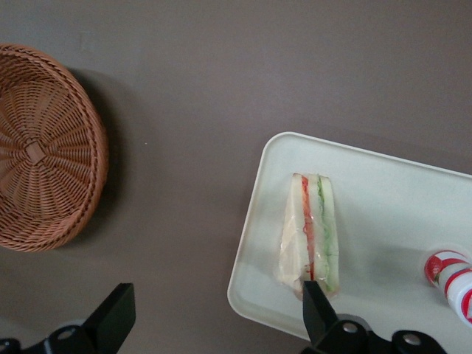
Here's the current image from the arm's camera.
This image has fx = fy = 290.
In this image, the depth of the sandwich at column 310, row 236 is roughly 30.9 cm.
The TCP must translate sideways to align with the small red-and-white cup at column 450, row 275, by 23.7 cm right.
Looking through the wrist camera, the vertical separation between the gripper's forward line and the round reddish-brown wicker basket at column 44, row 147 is 5.7 cm up.
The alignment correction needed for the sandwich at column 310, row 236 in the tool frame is 9.1 cm right and 3.1 cm down.
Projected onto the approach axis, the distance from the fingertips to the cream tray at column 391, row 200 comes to 18.8 cm.
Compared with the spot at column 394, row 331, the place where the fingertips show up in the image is higher.
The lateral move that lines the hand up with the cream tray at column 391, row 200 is 20.2 cm right.
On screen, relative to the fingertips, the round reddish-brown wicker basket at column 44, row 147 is higher.
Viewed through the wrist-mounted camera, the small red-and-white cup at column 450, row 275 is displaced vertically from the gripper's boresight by 6.9 cm down.
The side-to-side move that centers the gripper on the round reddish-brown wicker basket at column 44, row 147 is 28.6 cm left.
